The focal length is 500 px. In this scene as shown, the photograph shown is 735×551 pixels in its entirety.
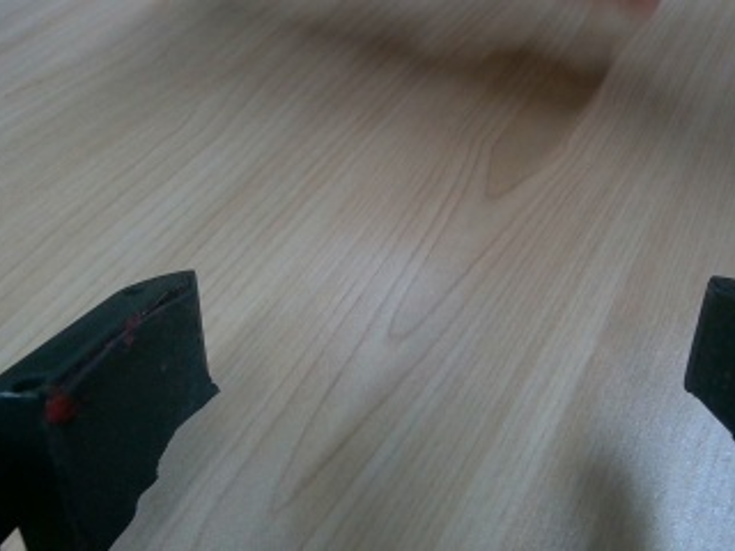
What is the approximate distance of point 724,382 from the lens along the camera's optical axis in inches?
3.07

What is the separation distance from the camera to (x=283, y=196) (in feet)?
0.570

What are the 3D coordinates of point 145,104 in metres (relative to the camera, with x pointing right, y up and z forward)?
(-0.095, 0.074, 0.220)

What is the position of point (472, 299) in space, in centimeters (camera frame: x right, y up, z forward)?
(2.9, -0.7, 13.8)

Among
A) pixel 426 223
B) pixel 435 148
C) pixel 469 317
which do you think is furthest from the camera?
pixel 435 148

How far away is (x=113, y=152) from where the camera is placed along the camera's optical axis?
203mm

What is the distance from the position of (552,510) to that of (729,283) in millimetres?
59

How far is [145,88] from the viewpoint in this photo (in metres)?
0.228

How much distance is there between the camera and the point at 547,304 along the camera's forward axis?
0.133 meters

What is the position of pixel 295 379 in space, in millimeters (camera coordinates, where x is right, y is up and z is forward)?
(-19, -27, 132)

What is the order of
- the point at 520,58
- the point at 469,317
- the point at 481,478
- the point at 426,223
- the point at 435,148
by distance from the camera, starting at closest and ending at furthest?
the point at 481,478 < the point at 469,317 < the point at 426,223 < the point at 435,148 < the point at 520,58

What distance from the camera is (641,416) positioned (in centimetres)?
11.2

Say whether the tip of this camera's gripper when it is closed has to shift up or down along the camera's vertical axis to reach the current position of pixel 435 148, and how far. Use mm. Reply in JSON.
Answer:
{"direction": "up", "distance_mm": 53}

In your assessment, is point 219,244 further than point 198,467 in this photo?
Yes

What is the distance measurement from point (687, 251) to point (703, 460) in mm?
60

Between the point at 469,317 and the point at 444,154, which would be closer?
the point at 469,317

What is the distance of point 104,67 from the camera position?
0.802 ft

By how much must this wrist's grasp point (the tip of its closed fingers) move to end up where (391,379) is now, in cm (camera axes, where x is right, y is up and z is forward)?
(-1.1, -1.9, 1.5)

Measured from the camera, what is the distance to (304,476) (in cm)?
11.7

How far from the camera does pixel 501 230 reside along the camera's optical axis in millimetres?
151

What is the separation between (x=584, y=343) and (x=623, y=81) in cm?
11.7

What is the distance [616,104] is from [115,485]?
0.189 meters

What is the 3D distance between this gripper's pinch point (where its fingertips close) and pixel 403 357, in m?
0.024

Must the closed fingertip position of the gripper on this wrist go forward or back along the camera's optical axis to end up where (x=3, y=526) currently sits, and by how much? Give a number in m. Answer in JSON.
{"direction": "back", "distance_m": 0.053}

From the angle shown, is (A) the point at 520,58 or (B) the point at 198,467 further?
(A) the point at 520,58

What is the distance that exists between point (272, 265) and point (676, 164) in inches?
5.29

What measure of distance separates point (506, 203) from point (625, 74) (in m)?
0.084
